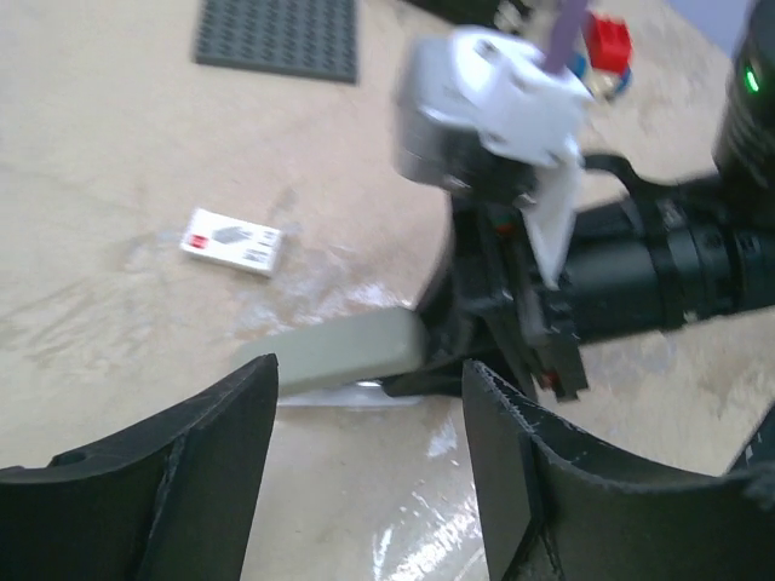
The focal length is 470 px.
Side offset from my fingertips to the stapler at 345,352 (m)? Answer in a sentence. The TCP must translate sideways to align with the stapler at 345,352, by 0.014 metres to the left.
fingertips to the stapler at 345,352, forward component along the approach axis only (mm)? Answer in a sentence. The along-axis distance from the fingertips to the stapler at 345,352 works out to 45 millimetres.
